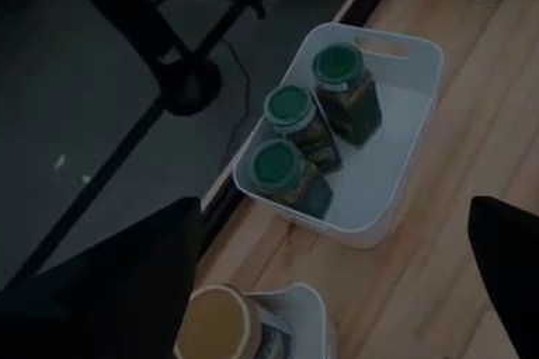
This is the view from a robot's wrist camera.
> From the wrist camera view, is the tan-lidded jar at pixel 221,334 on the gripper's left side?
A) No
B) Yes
B
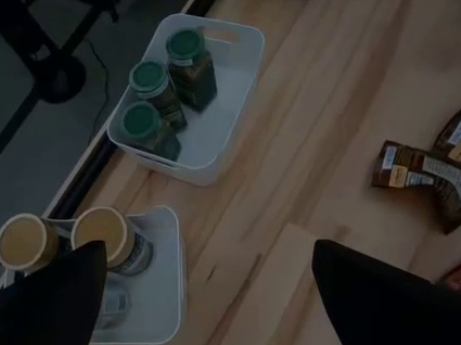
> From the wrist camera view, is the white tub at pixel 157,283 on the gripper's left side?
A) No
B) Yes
B
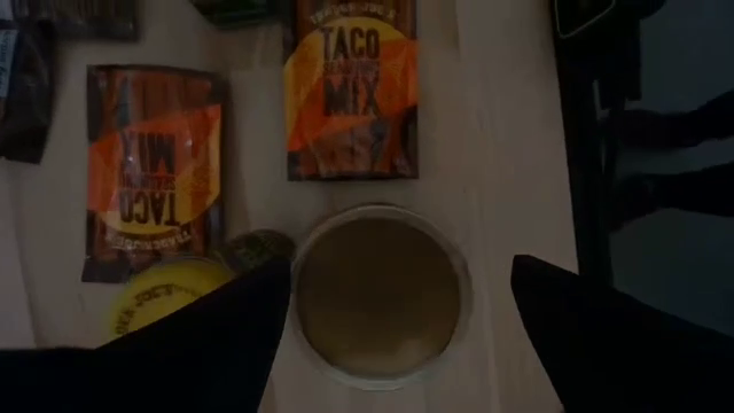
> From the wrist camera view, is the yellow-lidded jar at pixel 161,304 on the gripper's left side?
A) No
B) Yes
B
